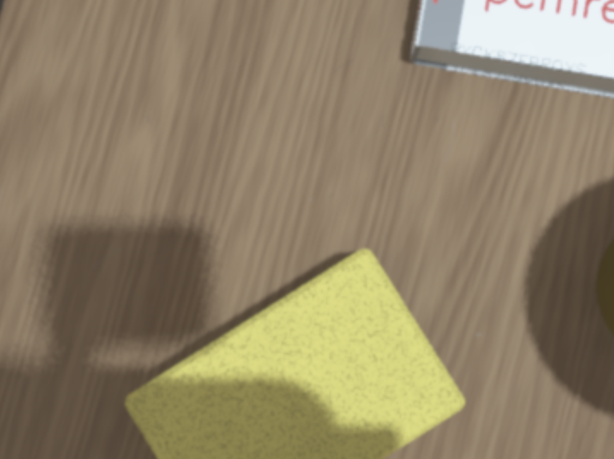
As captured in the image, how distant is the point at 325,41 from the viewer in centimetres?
23.6

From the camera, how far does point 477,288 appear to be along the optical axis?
0.743 ft

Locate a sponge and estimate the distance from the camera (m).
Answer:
(294, 403), 0.190 m

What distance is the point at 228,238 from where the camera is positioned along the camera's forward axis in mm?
233

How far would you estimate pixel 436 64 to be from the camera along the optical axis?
0.762 ft

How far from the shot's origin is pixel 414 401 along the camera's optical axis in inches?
7.40

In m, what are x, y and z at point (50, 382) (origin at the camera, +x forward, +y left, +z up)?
(0.234, 0.105, -0.063)

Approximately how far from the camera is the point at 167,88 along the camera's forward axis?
23.9 cm

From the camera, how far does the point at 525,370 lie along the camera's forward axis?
0.223 meters

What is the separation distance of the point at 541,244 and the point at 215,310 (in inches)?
5.39

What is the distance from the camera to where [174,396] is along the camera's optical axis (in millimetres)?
193

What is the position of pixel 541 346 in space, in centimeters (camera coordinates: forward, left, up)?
(22.3, -9.6, -4.8)
